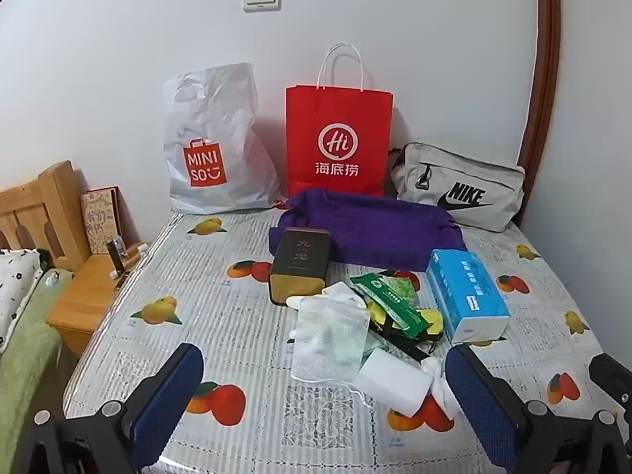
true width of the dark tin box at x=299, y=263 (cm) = 7.8
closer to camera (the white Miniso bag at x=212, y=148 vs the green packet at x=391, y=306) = green packet
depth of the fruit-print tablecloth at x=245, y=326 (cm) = 39.1
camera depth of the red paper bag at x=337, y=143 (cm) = 59.5
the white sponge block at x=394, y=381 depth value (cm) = 29.7
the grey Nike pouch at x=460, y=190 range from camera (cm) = 61.9
